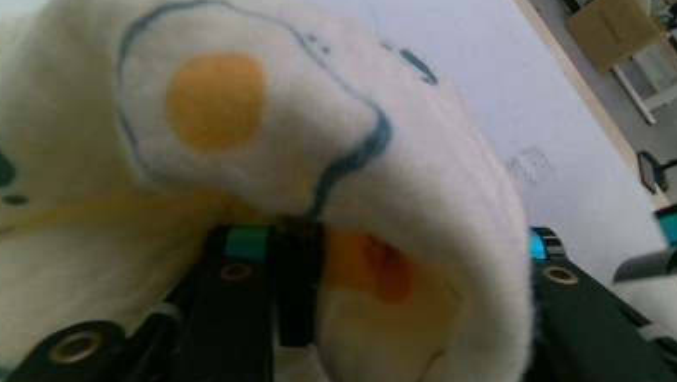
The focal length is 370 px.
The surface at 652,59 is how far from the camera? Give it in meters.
Its depth is about 3.050 meters.
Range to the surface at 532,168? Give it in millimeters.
I'd estimate 223 millimeters.
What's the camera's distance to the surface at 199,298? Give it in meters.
Looks like 0.065 meters.
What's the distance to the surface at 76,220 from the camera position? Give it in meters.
The surface at 76,220 sits about 0.080 meters away.
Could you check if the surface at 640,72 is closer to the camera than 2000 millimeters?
No.
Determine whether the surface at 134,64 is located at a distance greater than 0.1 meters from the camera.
No.
